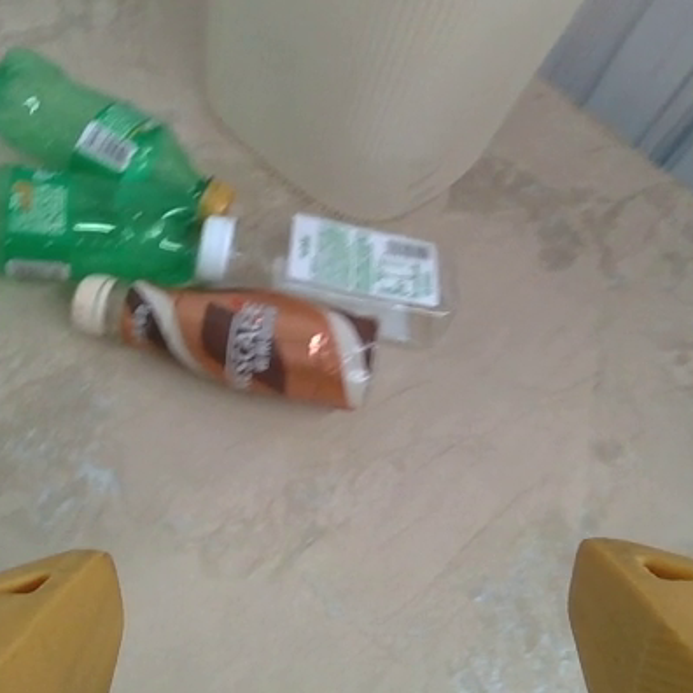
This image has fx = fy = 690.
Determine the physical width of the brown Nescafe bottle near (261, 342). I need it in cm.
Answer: 4.6 centimeters
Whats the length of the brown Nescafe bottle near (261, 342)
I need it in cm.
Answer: 16.2 centimeters
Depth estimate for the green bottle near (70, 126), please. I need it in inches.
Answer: 15.7 inches
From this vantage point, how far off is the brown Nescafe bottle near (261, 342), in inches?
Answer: 13.7 inches
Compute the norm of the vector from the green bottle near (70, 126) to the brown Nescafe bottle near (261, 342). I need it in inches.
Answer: 7.1 inches
